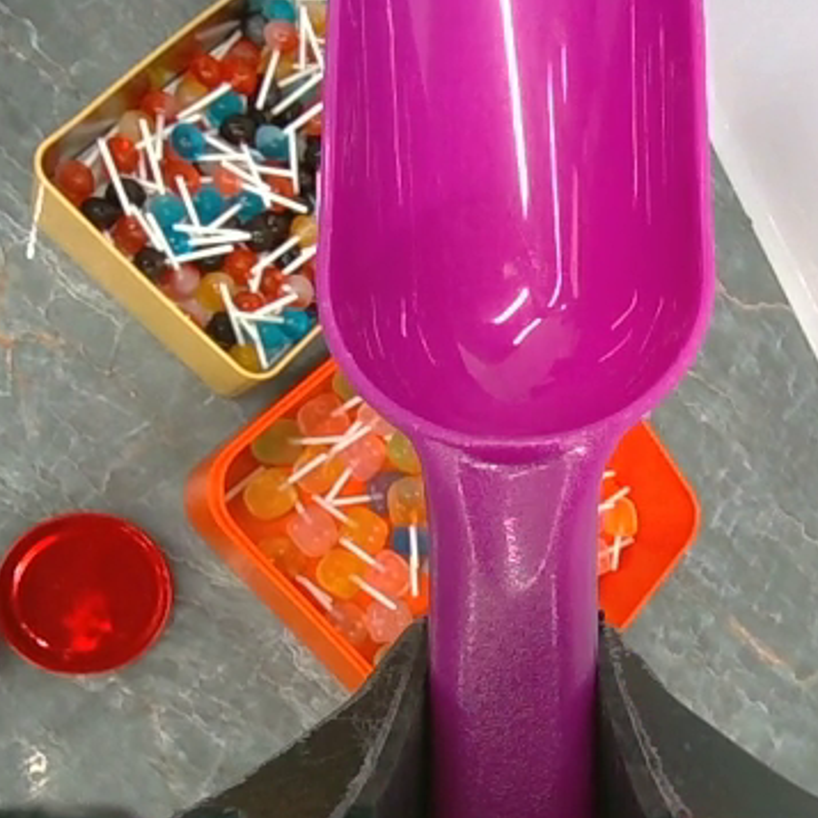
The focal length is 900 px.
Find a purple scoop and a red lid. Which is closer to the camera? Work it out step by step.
Purple scoop: at (573, 168), depth ≈ 13.1 cm
Red lid: at (85, 592), depth ≈ 36.3 cm
Comparison: 13.1 < 36.3
Closer to the camera: purple scoop
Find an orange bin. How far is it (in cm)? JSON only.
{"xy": [661, 493], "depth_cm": 47.5}
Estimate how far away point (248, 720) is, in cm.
39.7
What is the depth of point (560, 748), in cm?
11.1
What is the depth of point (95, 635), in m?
0.362
